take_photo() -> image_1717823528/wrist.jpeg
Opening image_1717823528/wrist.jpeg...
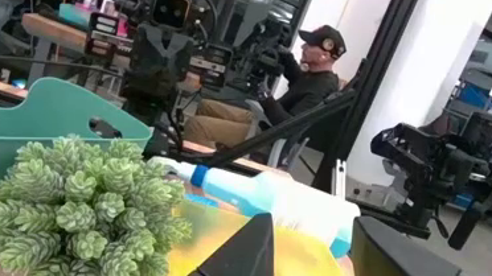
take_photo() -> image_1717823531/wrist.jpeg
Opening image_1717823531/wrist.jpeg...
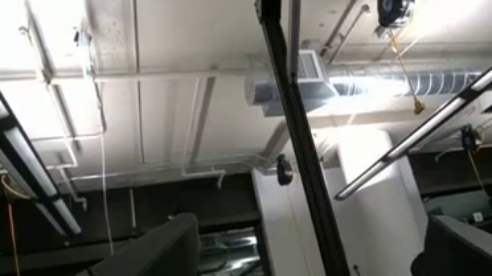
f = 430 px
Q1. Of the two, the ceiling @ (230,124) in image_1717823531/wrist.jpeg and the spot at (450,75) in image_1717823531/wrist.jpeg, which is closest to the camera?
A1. spot at (450,75) in image_1717823531/wrist.jpeg

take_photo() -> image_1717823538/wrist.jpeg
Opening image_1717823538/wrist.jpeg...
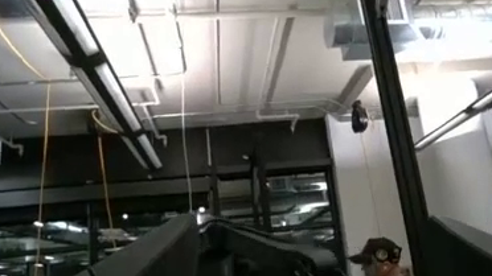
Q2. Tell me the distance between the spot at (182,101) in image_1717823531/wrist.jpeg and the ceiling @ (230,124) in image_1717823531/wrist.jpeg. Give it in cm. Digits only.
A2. 65.9

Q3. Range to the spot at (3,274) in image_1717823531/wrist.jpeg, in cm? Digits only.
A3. 432.9

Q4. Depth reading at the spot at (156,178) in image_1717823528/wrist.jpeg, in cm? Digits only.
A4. 32.1

